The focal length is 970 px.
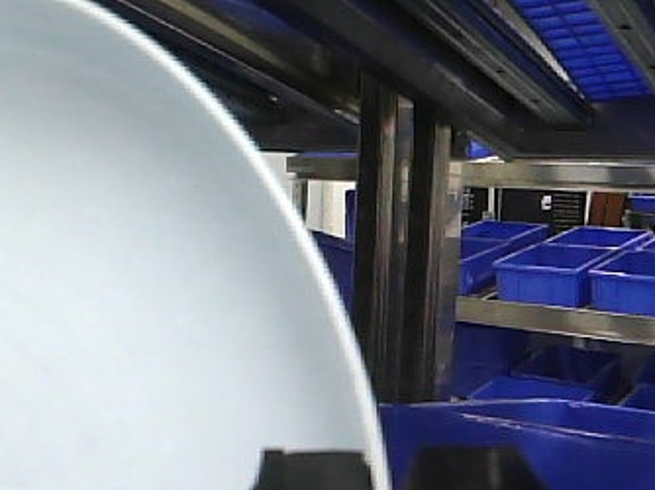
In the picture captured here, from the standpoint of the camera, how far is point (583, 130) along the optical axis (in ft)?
3.43

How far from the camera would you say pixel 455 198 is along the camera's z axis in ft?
3.36

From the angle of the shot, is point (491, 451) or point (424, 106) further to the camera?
point (424, 106)

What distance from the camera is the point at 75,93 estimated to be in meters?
0.15

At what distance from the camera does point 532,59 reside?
903 mm

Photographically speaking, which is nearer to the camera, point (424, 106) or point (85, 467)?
point (85, 467)

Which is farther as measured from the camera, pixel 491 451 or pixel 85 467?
pixel 85 467

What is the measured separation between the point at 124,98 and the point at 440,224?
87.0 centimetres

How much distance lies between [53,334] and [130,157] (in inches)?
1.33

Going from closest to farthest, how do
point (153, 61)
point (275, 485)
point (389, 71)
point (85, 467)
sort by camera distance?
point (275, 485)
point (153, 61)
point (85, 467)
point (389, 71)

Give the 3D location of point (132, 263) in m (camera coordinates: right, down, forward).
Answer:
(-0.031, 0.003, 0.156)

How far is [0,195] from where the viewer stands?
0.533 ft

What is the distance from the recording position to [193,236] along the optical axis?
0.15 metres

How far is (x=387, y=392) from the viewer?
3.301 feet

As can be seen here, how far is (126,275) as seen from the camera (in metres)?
0.16

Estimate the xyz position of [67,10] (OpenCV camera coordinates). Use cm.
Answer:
(-3.6, -3.3, 13.7)

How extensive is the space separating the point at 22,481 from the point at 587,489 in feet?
2.06

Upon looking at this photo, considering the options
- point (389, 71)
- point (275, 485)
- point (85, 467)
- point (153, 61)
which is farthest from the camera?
point (389, 71)

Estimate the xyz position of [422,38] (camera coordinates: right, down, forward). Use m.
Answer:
(0.083, -0.180, 0.839)

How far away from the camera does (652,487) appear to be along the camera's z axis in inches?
27.55

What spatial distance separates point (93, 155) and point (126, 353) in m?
0.03

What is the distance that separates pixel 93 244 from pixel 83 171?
12mm
